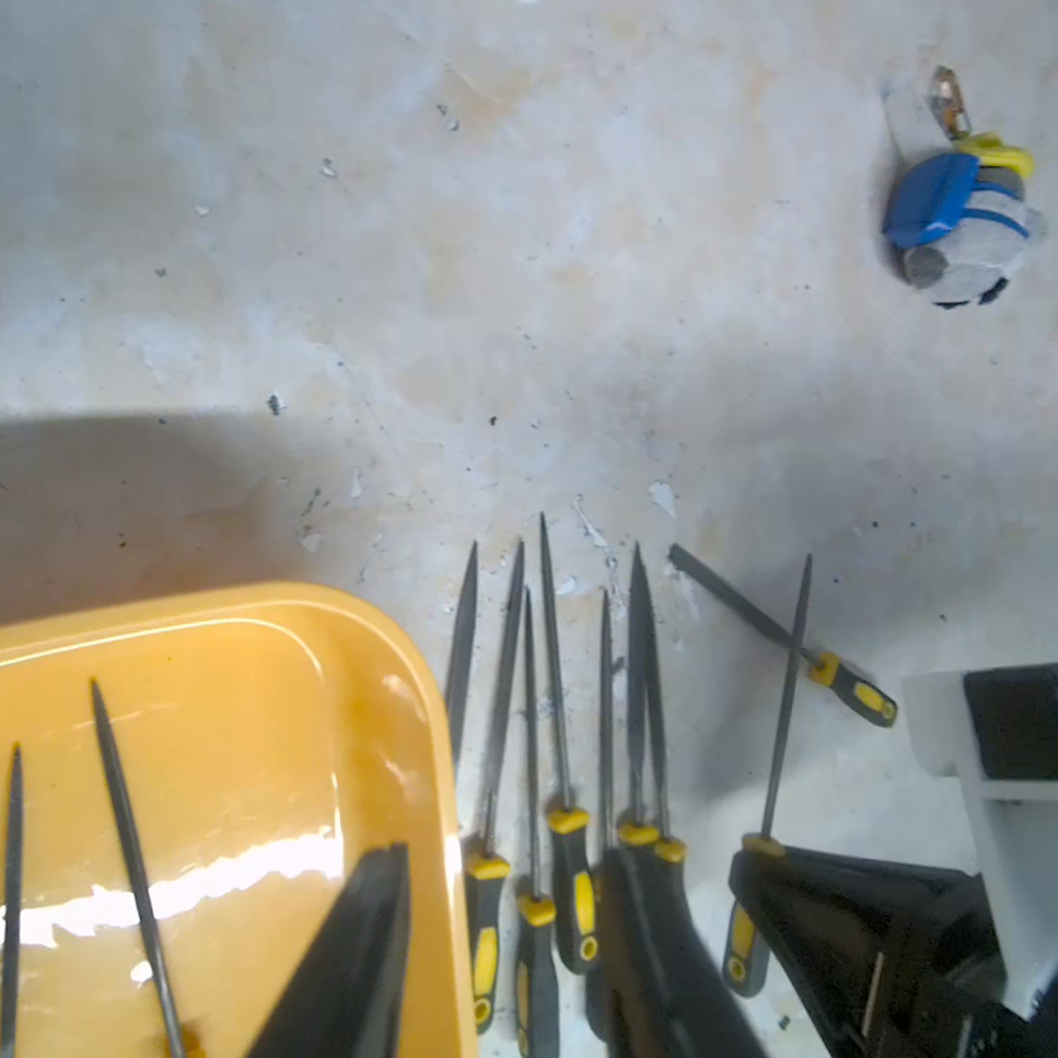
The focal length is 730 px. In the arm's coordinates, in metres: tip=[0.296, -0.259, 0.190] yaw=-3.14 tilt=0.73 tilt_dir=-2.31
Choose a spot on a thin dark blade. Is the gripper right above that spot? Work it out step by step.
Thin dark blade: pixel (108, 748)
Where the gripper would land: (524, 881)
Offset right in the image ≈ -0.041 m
Offset up in the image ≈ -0.026 m, after correcting for the viewing angle (in raw pixels, the point is above the landing spot)
Image right, in the arm's axes = (cos(yaw), sin(yaw)) = (cos(-3.14), sin(-3.14)) = (-1.000, -0.002)
Image up, in the arm's axes = (-sin(yaw), cos(yaw)) = (0.002, -1.000)
Move = offset right × image right + offset up × image up = -0.041 × (-1.000, -0.002) + (-0.026) × (0.002, -1.000) = (0.041, 0.026) m
Target = tip + move = (0.296, -0.259) + (0.041, 0.026) = (0.337, -0.233) m
Length of the move = √(0.041² + 0.026²) = 0.049 m
Lined up (within 0.02 m)? 0.049 ≥ 0.02, so no
